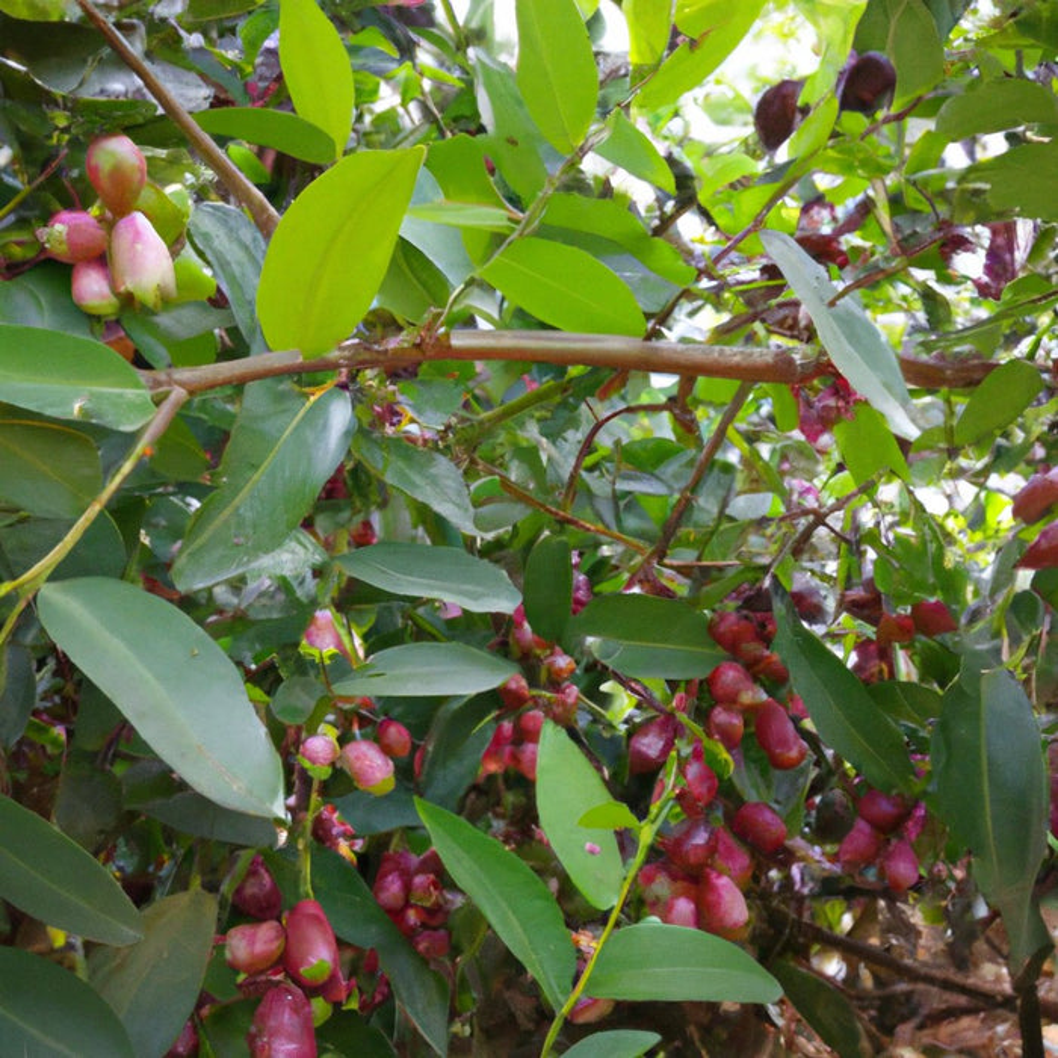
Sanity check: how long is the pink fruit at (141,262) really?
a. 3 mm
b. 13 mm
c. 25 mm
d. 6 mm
c. 25 mm
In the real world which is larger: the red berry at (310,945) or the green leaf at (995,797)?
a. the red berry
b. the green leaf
b. the green leaf
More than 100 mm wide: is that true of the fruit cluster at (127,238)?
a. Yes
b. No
b. No
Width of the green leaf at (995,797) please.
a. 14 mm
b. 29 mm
b. 29 mm
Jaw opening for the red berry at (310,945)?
13 mm
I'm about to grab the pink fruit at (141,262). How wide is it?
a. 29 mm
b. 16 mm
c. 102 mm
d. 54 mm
b. 16 mm
